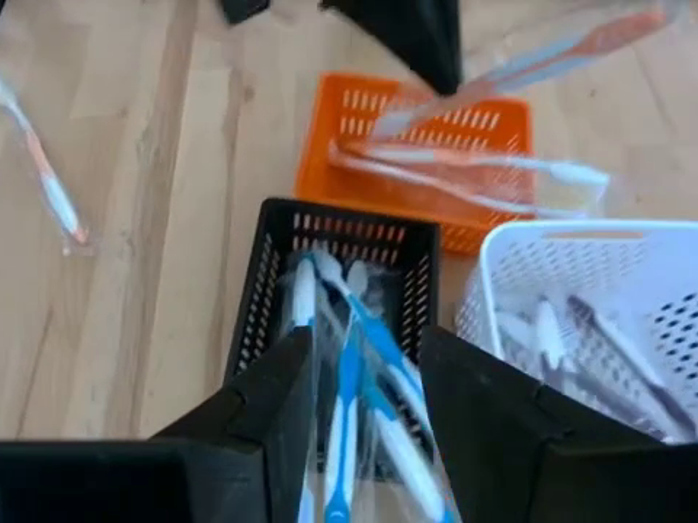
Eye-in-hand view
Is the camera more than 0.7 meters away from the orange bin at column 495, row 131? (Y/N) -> N.
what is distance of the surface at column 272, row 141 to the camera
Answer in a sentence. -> The image puts the surface at column 272, row 141 at a depth of 0.379 meters.
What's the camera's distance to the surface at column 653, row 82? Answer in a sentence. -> Seen from the camera, the surface at column 653, row 82 lies at a depth of 0.444 meters.
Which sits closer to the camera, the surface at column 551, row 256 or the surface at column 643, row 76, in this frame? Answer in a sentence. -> Of the two, the surface at column 551, row 256 and the surface at column 643, row 76, the one nearest the camera is the surface at column 551, row 256.
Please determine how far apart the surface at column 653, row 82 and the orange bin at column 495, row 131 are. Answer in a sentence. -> A straight line from the surface at column 653, row 82 to the orange bin at column 495, row 131 would be 0.207 meters long.
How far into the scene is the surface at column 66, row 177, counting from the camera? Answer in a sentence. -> The range from the camera to the surface at column 66, row 177 is 0.348 meters.
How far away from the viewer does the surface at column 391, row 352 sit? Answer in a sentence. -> The distance from the camera to the surface at column 391, row 352 is 0.260 meters.
